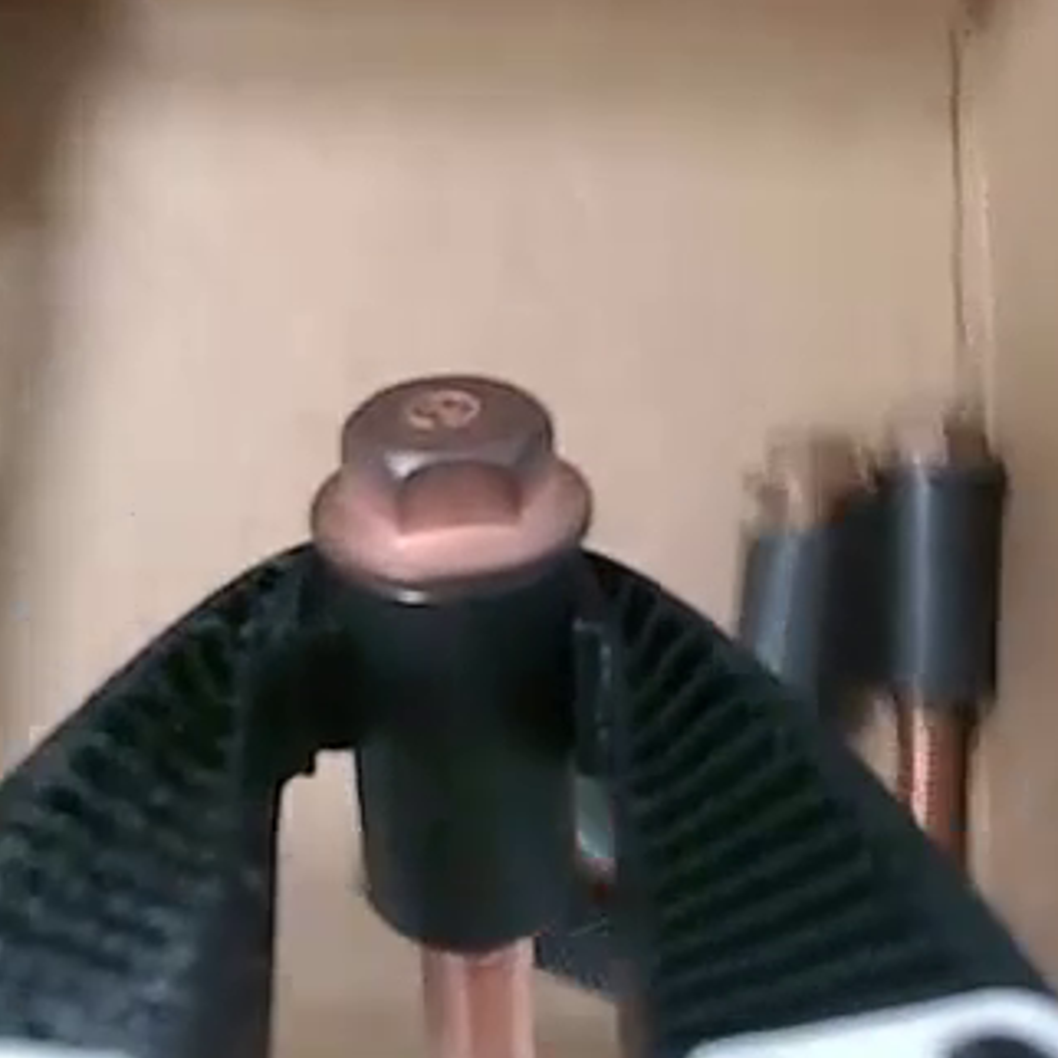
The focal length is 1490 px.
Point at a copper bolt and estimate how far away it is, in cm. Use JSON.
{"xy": [451, 471], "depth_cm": 11.5}
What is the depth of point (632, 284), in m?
0.239
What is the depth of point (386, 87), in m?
0.250
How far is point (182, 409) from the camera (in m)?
0.243
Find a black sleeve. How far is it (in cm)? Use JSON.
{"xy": [451, 757], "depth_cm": 12.2}
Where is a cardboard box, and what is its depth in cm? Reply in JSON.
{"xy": [441, 251], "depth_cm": 24.3}
